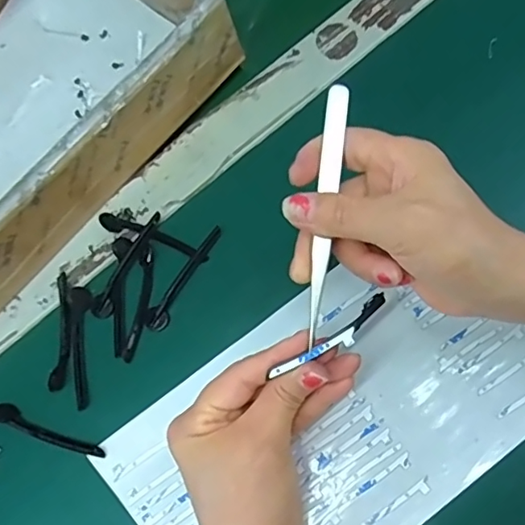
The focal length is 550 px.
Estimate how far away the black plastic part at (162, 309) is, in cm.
34.1
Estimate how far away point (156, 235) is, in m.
0.344
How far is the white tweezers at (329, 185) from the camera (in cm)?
26.2
